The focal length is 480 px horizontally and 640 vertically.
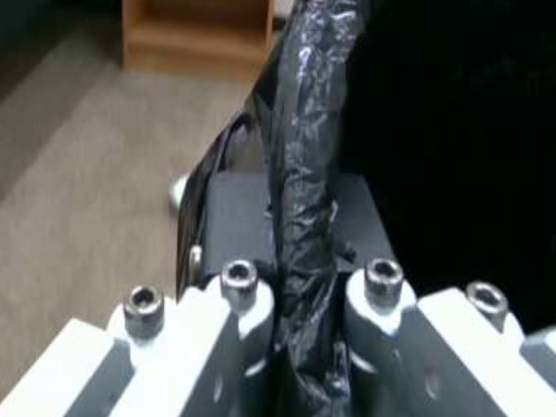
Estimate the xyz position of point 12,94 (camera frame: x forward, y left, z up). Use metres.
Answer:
(1.051, 0.628, 0.200)

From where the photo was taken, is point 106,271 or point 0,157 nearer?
point 106,271

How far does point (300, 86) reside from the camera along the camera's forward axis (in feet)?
0.327

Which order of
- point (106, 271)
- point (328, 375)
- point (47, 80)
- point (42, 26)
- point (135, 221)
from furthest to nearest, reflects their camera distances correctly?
point (42, 26) > point (47, 80) > point (135, 221) > point (106, 271) > point (328, 375)

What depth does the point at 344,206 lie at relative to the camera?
111 mm

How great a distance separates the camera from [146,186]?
896 mm

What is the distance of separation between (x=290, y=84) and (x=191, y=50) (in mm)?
1196

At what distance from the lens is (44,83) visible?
44.13 inches

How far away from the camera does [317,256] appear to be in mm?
93

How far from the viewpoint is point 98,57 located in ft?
4.155

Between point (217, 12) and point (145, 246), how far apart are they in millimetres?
838

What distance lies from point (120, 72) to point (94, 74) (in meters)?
0.066

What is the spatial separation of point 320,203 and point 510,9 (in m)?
0.125

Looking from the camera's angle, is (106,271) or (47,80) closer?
(106,271)

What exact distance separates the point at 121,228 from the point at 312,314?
2.509ft

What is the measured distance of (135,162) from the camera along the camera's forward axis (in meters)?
0.946

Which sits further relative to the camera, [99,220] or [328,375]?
[99,220]

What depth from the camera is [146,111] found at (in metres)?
1.097

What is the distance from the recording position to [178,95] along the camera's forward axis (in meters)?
1.175

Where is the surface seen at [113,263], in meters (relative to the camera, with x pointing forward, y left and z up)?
(0.746, 0.266, -0.067)

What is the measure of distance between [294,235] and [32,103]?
3.676 ft

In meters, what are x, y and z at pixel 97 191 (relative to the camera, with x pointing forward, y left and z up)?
(0.862, 0.339, 0.023)

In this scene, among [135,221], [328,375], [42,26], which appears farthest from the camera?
[42,26]
